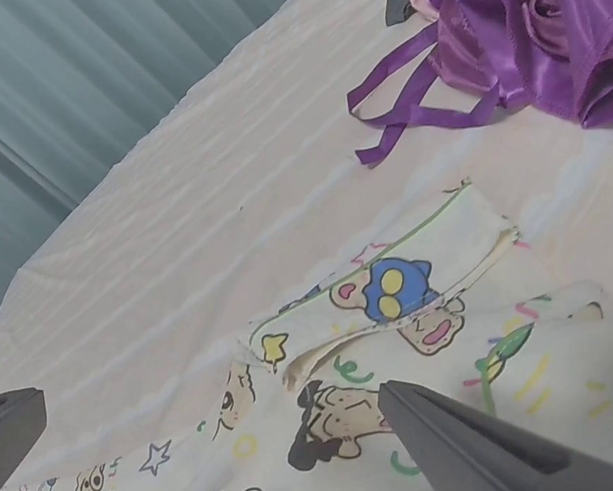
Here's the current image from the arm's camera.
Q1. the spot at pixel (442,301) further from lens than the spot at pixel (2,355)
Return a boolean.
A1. False

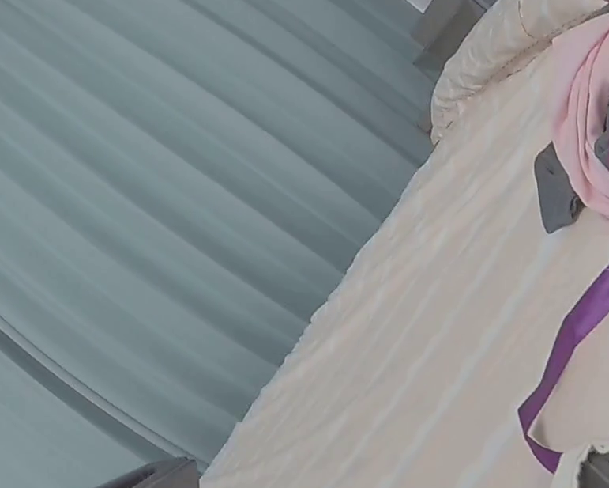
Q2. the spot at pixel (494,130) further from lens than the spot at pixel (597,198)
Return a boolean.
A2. True

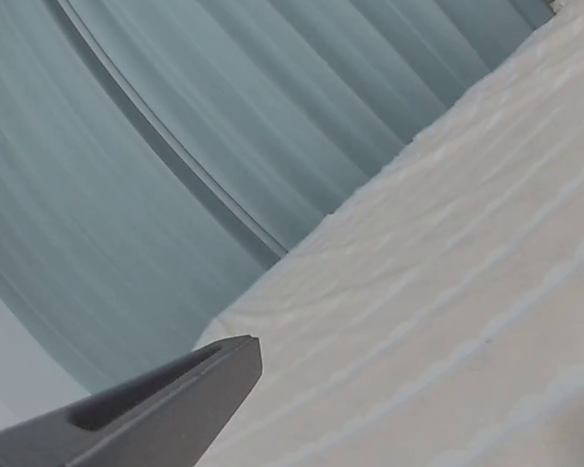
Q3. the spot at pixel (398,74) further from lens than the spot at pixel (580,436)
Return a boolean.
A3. True

